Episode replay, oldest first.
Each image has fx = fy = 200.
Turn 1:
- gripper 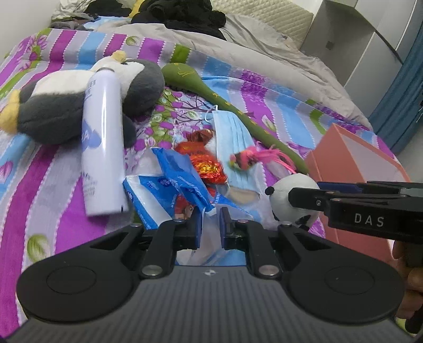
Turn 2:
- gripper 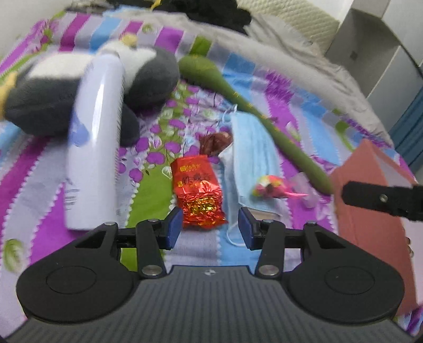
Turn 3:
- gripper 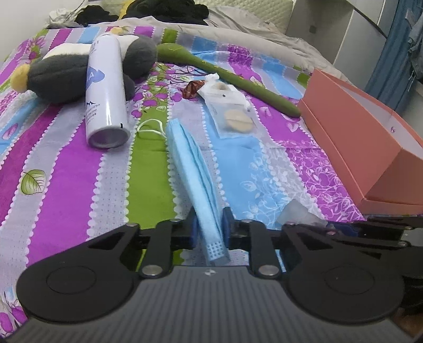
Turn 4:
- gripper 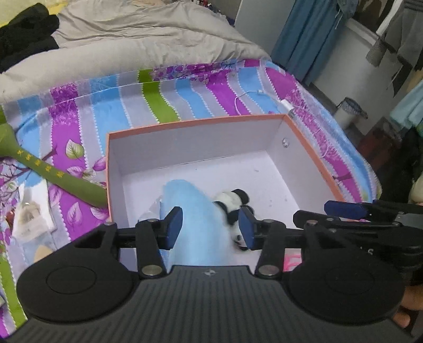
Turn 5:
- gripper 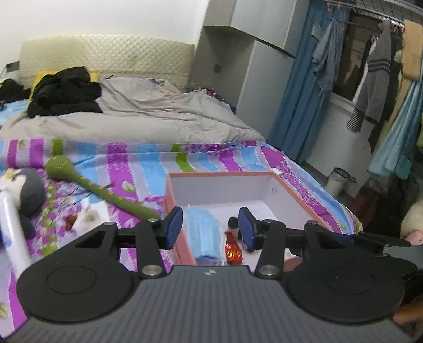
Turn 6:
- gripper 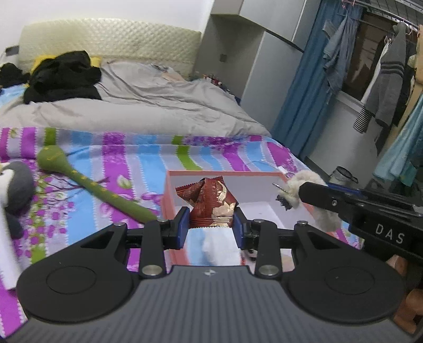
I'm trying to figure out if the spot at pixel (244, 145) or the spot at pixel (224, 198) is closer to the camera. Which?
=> The spot at pixel (224, 198).
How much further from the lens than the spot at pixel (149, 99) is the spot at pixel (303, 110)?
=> 1.205 m.
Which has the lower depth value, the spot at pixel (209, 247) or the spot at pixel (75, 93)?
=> The spot at pixel (209, 247).
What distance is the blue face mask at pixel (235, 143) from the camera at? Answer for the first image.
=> 0.343 m.
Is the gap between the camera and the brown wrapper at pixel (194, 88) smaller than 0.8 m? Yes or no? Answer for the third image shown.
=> Yes.
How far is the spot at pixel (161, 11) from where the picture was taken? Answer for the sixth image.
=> 1.419 m.
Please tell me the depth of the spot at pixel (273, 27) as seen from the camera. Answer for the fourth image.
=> 1.657 m.
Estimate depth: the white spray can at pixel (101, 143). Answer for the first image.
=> 0.212 m.
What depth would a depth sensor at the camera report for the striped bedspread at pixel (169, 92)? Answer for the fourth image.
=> 0.505 m.
